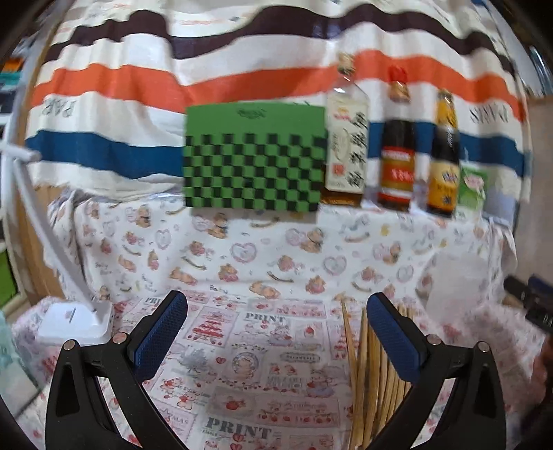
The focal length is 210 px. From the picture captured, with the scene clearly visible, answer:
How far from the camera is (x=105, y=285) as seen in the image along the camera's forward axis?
0.31 m

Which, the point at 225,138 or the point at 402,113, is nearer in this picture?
the point at 225,138

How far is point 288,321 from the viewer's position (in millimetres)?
266

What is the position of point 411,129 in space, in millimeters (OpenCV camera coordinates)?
(222, -166, 266)

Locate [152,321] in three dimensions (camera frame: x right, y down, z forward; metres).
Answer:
(-0.053, 0.039, 0.074)

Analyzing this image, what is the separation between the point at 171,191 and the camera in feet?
1.10

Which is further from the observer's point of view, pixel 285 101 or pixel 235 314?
pixel 285 101

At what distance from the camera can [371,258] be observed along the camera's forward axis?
293mm

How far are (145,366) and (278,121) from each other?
0.24 m

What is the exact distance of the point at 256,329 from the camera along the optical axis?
248 mm

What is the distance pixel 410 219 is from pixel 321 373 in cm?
24.4

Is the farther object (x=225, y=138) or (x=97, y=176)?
(x=97, y=176)

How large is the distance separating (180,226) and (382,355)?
31.4 cm

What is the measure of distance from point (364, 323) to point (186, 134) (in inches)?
13.44

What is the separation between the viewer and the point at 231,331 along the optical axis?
0.786 ft

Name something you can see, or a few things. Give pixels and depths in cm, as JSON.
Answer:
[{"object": "chopsticks", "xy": [366, 374], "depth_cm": 17.2}]

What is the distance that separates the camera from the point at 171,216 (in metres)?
0.28

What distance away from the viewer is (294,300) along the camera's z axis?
12.37 inches
